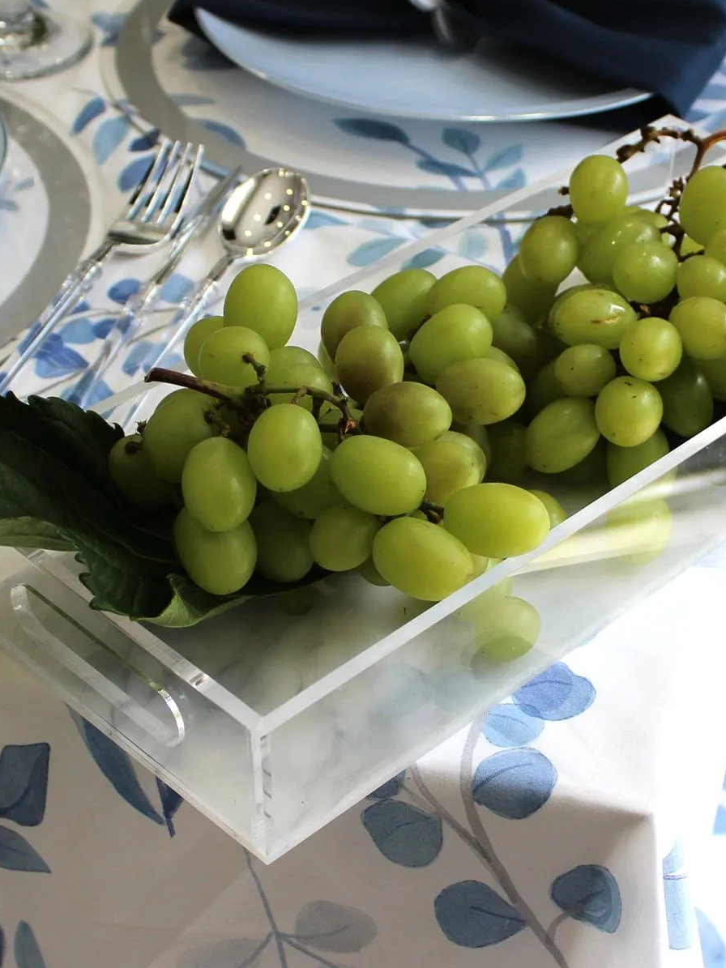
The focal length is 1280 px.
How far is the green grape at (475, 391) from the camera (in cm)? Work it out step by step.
Edges: (436, 388), (526, 388)
True span across the view ≈ 3.2 cm
Apparent span = 526 - 436 = 90 px
Distance = focal length · true span / apparent span = 1280 · 3.2 / 90 = 45.5 cm
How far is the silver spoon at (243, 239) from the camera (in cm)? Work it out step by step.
Edges: (308, 187), (94, 409)
True span across the view ≈ 16.0 cm
Apparent span = √((308 - 94)² + (409 - 187)²) = 308 px
Distance = focal length · true span / apparent span = 1280 · 16.0 / 308 = 66.5 cm
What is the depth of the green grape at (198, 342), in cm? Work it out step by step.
Edges: (221, 316), (191, 371)
True span across the view ≈ 2.3 cm
Apparent span = √((221 - 191)² + (371 - 316)²) = 63 px
Distance = focal length · true span / apparent span = 1280 · 2.3 / 63 = 46.7 cm
